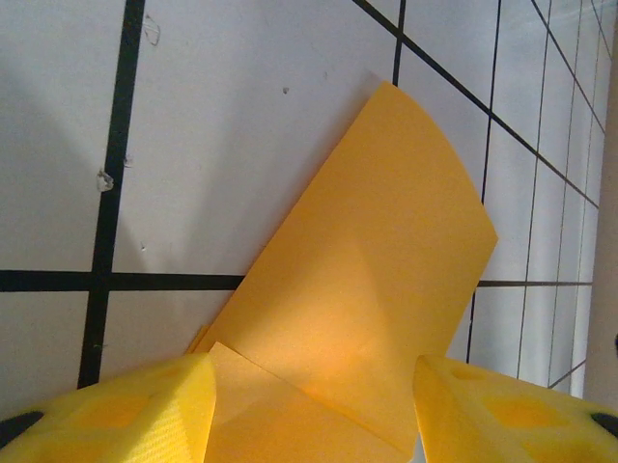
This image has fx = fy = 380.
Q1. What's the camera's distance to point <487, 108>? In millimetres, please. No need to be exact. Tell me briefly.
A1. Roughly 219 mm from the viewpoint.

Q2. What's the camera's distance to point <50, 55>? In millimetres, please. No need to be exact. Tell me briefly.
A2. Roughly 72 mm from the viewpoint.

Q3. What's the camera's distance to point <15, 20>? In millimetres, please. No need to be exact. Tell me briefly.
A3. Roughly 68 mm from the viewpoint.

